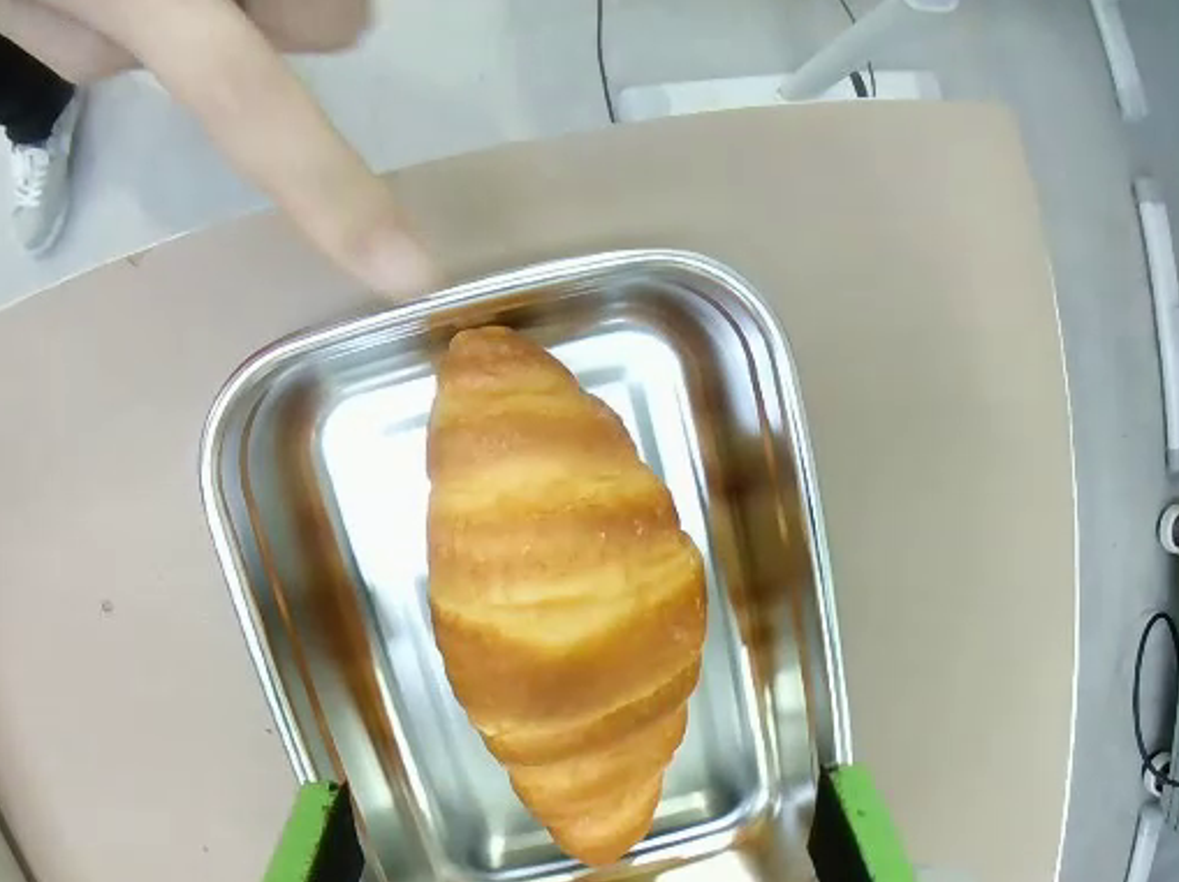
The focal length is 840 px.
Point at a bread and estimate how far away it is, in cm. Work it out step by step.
Location: (561, 616)
Endpoints: (429, 598), (705, 589)
Apparent span = sqrt((705 - 429)^2 + (598 - 589)^2) = 276 px
Actual span ≈ 6.3 cm
Depth = focal length * actual span / apparent span = 840 * 6.3 / 276 = 19.2 cm
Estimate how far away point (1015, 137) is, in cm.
20.4
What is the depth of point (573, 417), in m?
0.179
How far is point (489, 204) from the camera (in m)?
0.203
